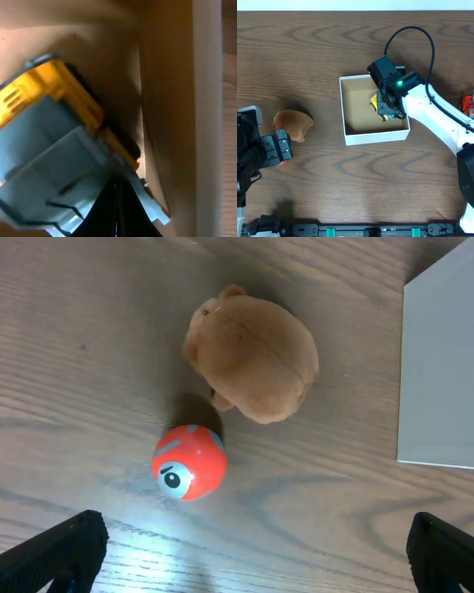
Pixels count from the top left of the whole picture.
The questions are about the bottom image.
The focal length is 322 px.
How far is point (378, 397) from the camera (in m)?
0.323
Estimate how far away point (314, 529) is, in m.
0.300
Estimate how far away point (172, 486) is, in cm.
23.2
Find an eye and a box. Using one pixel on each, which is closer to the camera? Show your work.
Eye: pixel (173, 480), depth ~ 23.0 cm
Box: pixel (442, 366), depth ~ 27.1 cm
Compare the depths: 23.0 < 27.1
Closer: eye
